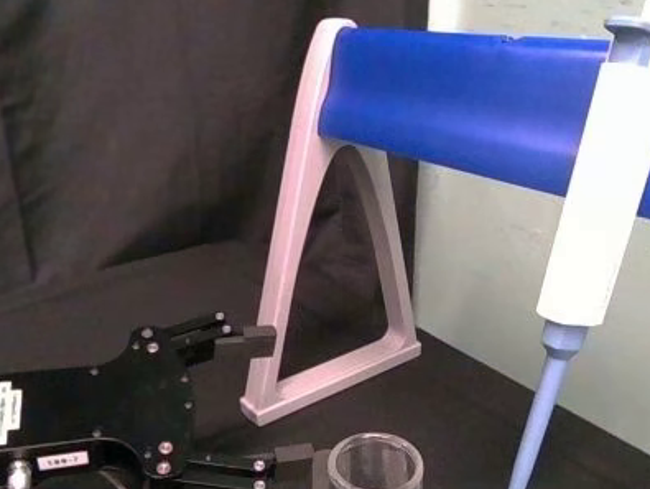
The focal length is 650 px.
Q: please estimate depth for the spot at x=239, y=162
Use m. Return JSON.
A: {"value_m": 0.788}
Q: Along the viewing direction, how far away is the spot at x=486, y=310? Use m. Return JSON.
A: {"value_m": 0.981}
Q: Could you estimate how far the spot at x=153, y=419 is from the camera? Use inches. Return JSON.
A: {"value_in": 11.7}
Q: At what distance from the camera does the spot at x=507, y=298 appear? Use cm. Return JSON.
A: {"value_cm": 94.0}
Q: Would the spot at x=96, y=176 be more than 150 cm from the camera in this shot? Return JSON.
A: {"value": false}
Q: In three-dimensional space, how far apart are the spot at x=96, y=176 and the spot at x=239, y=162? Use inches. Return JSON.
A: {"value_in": 6.7}
